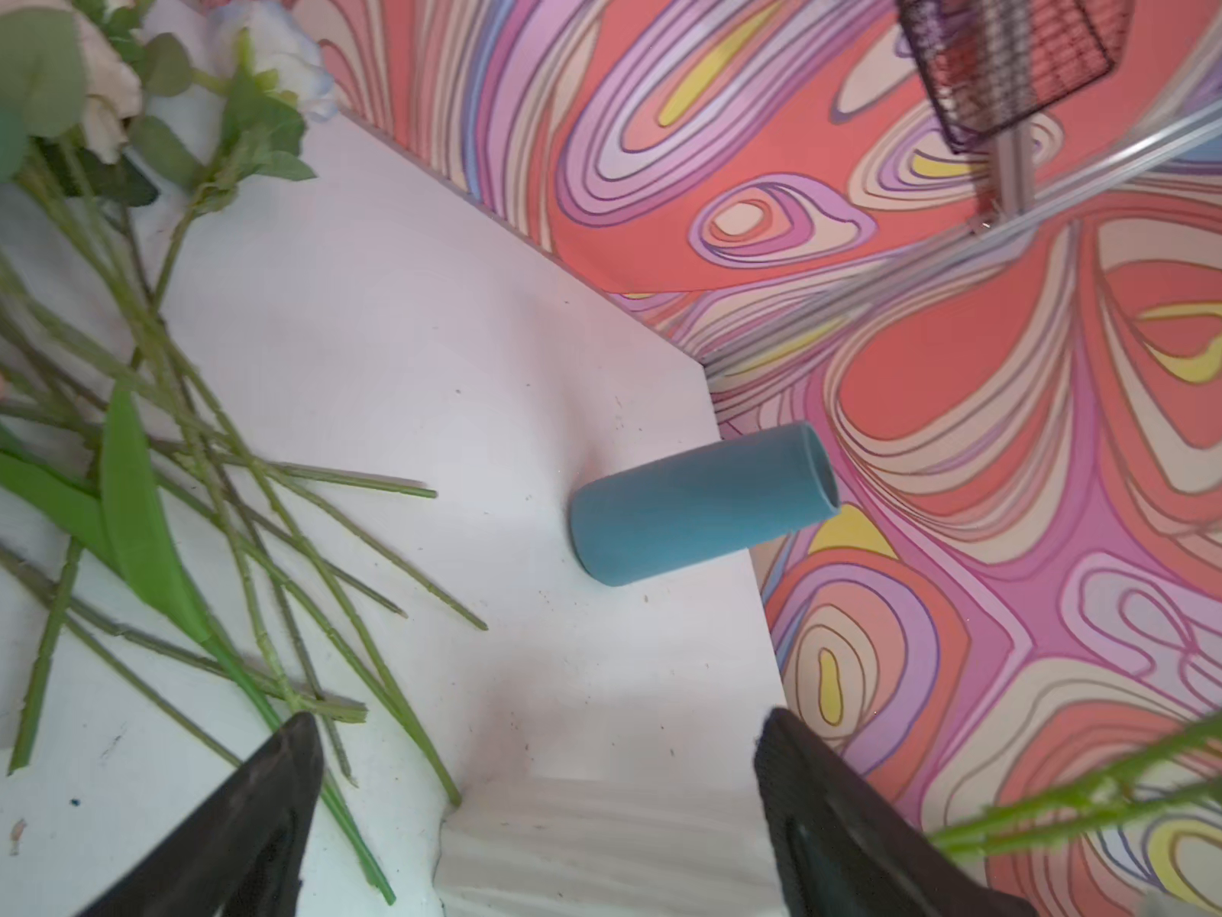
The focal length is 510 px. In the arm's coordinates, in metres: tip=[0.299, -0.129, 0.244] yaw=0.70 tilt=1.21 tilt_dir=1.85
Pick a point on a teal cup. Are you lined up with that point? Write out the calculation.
Teal cup: at (701, 504)
Where the gripper would land if lowered straight down: (167, 769)
Offset right in the image ≈ 0.280 m
Offset up in the image ≈ 0.171 m
Image right, in the arm's axes = (cos(yaw), sin(yaw)) = (cos(0.70), sin(0.70)) = (0.765, 0.644)
Image up, in the arm's axes = (-sin(yaw), cos(yaw)) = (-0.644, 0.765)
Move = offset right · image right + offset up · image up = 0.280 · (0.765, 0.644) + 0.171 · (-0.644, 0.765) = (0.104, 0.311) m
Target = tip + move = (0.299, -0.129) + (0.104, 0.311) = (0.403, 0.182) m
Length of the move = √(0.104² + 0.311²) = 0.328 m
Lined up (within 0.02 m)? 0.328 ≥ 0.02, so no
